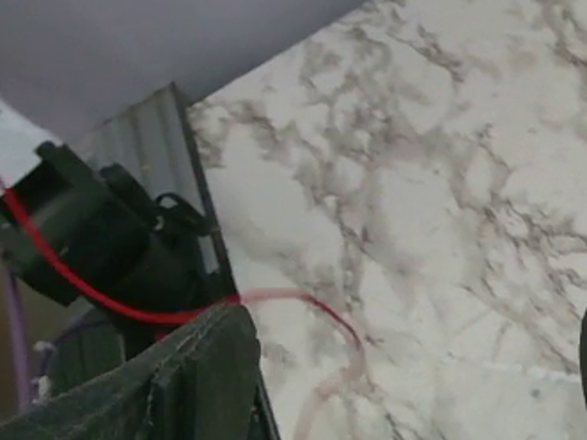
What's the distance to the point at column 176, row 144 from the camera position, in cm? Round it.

Somewhere near 74 centimetres.

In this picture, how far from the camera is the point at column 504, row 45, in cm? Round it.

Roughly 60 centimetres.

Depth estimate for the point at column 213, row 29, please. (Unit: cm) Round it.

Looks like 78 centimetres.

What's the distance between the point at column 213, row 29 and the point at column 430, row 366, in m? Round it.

It comes to 0.46 metres.

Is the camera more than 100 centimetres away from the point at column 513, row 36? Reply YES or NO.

NO.

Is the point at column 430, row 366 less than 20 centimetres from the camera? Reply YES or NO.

NO.

